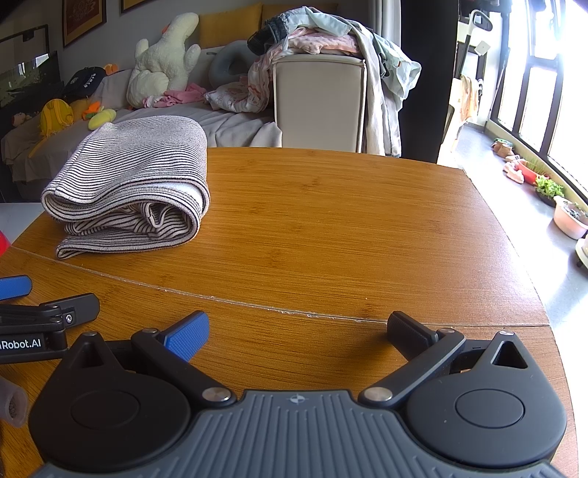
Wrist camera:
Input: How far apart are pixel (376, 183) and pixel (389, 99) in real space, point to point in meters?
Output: 0.767 meters
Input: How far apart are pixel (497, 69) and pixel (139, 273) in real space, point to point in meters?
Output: 4.237 meters
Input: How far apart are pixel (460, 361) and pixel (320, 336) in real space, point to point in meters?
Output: 0.086 meters
